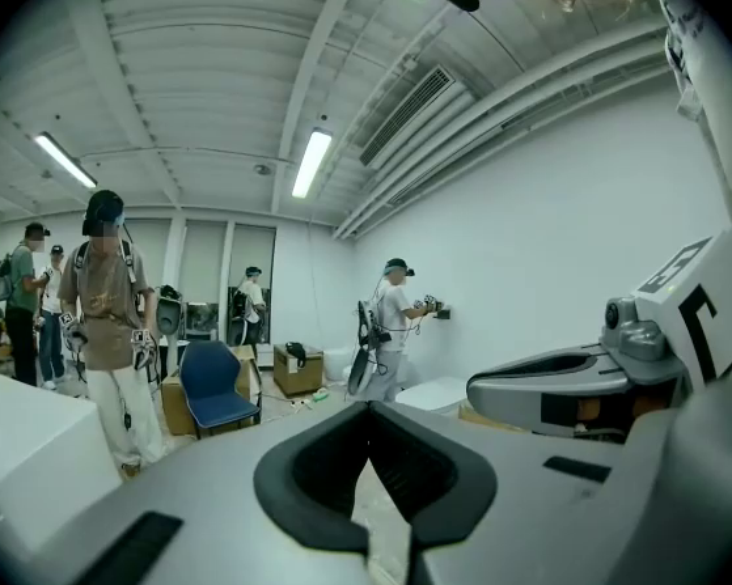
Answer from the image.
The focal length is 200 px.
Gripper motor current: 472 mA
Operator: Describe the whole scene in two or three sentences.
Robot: Several people wearing caps or head-mounted gear stand in a white-walled room with exposed ceiling beams and pipes, some of them with backpacks and handheld devices. A blue chair and cardboard boxes sit on the floor among scattered items. A gripper with dark jaws fills the bottom of the view, and another grey device is on the right.
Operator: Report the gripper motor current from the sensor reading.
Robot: The gripper motor current is 472 mA.
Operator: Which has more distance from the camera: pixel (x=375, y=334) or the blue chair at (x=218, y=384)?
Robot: pixel (x=375, y=334)
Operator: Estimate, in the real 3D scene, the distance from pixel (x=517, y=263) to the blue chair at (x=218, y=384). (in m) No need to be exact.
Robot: 2.5
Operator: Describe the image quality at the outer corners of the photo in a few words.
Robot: Dark, with wide-angle distortion.
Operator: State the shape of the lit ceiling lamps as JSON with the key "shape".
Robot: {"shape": "long rectangle"}
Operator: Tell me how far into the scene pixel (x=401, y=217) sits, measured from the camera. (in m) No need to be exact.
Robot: 2.7
